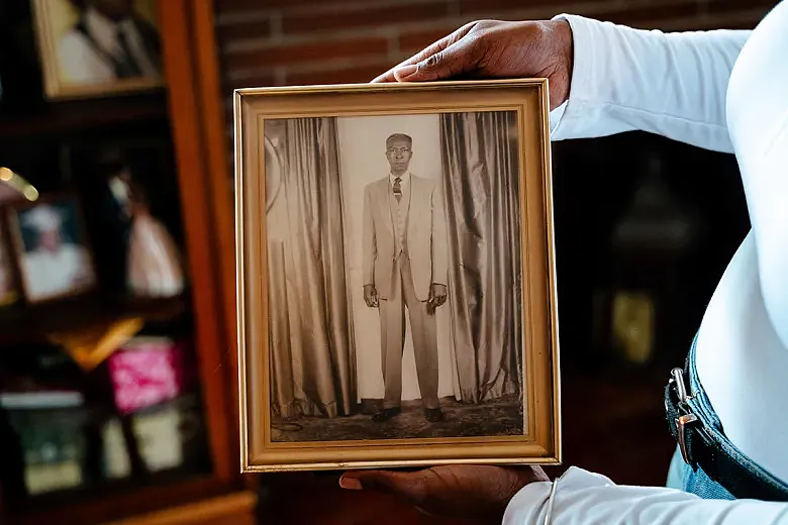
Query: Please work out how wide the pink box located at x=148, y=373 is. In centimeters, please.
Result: 11.3 centimeters or so.
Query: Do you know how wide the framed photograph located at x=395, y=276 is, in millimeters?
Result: I'd estimate 240 millimeters.
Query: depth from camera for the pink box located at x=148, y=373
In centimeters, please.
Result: Approximately 155.5 centimeters.
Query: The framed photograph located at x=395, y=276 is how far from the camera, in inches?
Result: Approximately 32.8 inches.
